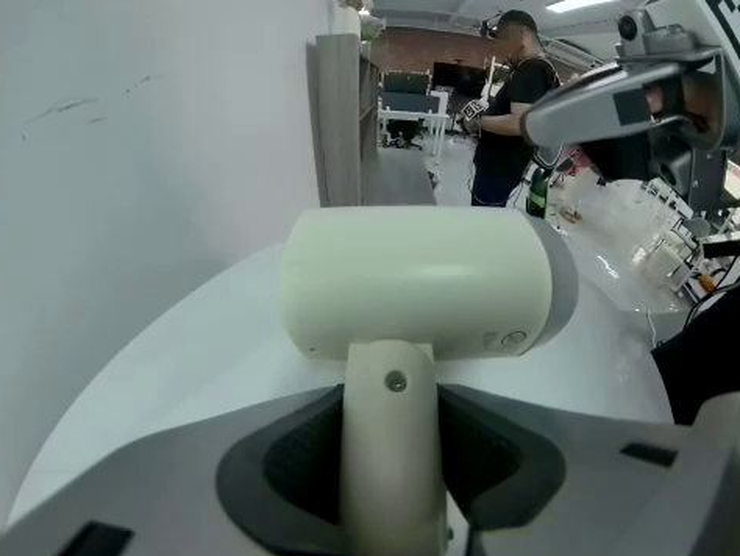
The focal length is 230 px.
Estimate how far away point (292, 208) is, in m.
0.65
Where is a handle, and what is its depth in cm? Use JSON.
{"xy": [392, 483], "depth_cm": 6.3}
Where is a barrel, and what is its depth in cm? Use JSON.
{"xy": [422, 285], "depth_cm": 8.3}
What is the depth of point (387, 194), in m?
1.01
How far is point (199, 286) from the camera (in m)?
0.31
